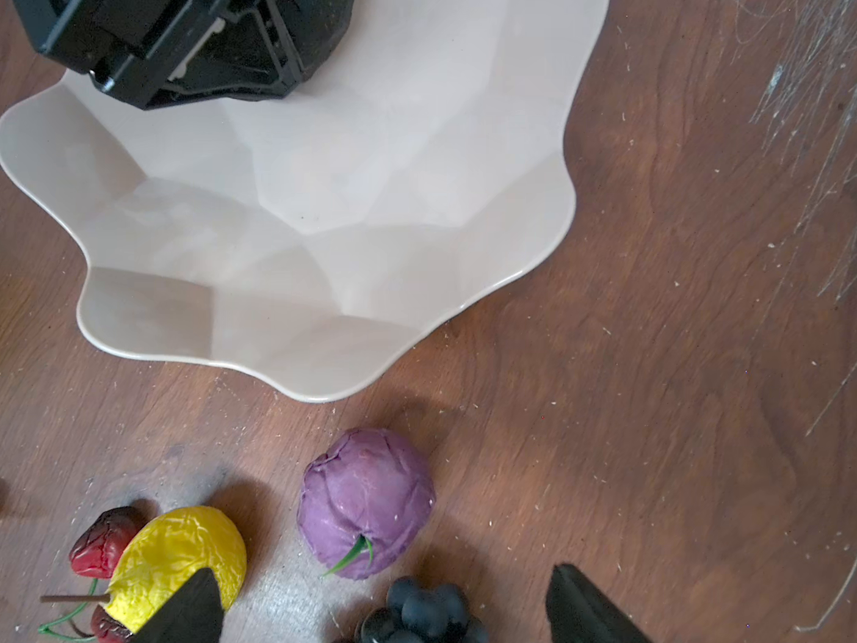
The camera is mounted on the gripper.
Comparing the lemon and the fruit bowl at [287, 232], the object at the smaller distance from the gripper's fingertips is the lemon.
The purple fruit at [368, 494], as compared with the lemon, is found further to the right in the image.
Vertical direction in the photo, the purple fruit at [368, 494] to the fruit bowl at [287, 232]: up.
